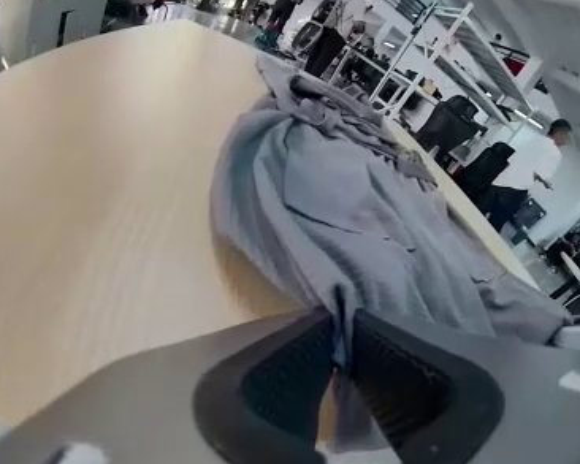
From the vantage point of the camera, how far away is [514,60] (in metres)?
3.67

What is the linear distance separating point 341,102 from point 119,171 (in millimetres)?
489

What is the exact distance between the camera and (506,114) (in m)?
2.15

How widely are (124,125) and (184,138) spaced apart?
6.1cm

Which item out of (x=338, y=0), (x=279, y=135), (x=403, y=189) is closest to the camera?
(x=279, y=135)

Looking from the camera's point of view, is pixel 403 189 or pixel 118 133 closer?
pixel 118 133

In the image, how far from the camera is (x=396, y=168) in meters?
0.43

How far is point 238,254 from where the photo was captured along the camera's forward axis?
0.17 metres

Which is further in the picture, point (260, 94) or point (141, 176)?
point (260, 94)

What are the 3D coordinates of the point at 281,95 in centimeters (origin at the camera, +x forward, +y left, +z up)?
(39.0, 2.3, 24.3)

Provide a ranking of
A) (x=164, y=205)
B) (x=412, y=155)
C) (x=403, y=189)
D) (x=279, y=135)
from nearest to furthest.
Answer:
(x=164, y=205) < (x=279, y=135) < (x=403, y=189) < (x=412, y=155)

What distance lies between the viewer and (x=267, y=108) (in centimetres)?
34.4

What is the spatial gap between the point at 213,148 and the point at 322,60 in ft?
10.55

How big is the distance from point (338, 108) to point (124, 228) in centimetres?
49.6

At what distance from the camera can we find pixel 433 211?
1.022 feet

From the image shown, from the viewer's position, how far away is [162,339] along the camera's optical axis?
121 mm

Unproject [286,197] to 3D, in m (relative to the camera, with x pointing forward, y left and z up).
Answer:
(0.218, 0.004, 0.032)

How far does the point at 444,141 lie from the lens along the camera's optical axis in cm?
178.6

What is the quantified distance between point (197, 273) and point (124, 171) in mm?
104

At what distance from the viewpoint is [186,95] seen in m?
0.29

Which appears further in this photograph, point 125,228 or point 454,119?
point 454,119

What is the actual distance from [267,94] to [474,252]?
1.506 ft

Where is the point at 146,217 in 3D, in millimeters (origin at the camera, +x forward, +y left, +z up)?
(161, 100, 7)
